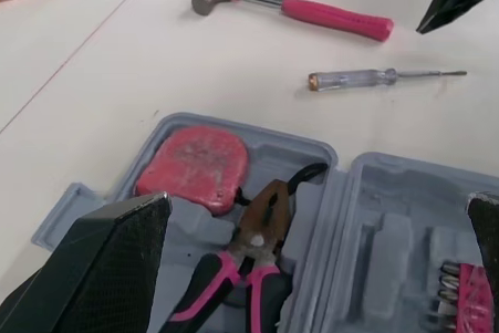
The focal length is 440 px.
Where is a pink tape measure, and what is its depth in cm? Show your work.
Position in the image: (195, 166)
Endpoints: (153, 155), (243, 178)
Apparent span = √((243 - 153)² + (178 - 155)²) = 93 px
True span ≈ 5.9 cm
Depth = focal length · true span / apparent span = 440 · 5.9 / 93 = 27.9 cm
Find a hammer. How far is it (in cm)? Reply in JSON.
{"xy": [302, 13], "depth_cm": 39.5}
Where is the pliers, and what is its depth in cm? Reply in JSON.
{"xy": [259, 253], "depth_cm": 23.2}
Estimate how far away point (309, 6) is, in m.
0.395
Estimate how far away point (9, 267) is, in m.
0.241
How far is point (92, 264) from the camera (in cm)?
6.4
